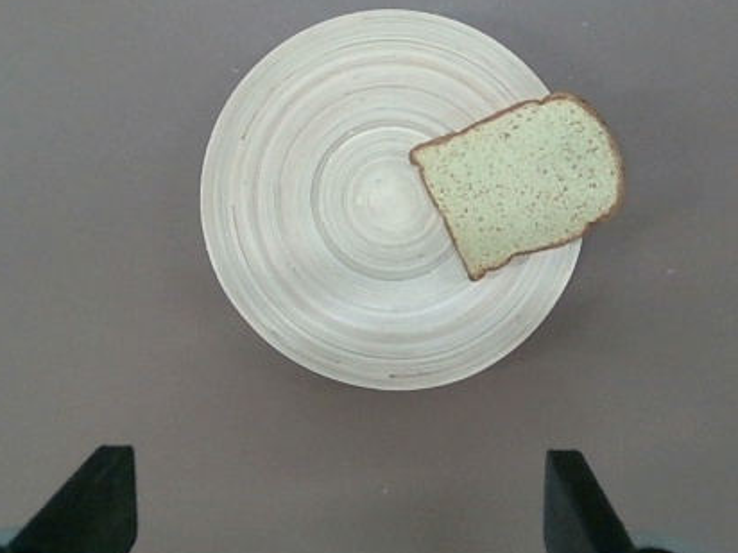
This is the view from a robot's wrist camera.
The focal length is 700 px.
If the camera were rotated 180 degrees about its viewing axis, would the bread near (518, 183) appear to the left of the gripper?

yes

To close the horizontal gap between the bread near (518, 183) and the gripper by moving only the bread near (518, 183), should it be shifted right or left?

left

